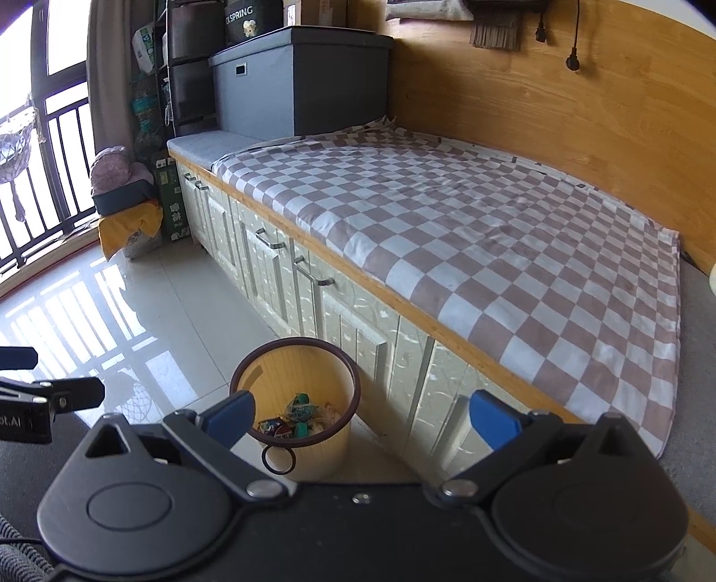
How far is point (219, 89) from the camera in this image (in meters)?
1.067

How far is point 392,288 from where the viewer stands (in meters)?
0.390

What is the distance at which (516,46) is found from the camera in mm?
563

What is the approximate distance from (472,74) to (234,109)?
863mm

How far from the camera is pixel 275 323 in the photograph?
0.934 meters

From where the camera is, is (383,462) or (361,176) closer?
(361,176)

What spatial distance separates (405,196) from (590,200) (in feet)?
1.525

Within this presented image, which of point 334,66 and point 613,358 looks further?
point 334,66

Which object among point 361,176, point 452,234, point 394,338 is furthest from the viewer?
point 361,176

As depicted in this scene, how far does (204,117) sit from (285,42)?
0.788 metres

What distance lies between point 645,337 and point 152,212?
1762 millimetres

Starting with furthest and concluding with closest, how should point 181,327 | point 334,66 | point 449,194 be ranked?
point 181,327 → point 334,66 → point 449,194

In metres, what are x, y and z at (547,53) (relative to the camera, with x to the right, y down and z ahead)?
(0.438, -0.618, 0.527)

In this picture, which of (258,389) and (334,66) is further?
(334,66)

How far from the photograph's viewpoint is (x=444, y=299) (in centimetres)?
34.7

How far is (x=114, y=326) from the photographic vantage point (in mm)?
1049

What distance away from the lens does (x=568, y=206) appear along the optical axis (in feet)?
1.933

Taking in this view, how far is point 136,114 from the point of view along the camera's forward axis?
128.5 cm

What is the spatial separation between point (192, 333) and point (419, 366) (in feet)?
2.871

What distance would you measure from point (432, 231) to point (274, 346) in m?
0.402

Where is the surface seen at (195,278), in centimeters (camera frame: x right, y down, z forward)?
(-71.9, -13.4, 128.0)

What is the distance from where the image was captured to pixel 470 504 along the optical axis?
2.01 inches

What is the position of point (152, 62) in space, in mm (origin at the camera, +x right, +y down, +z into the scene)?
(-1136, -1321, 1118)
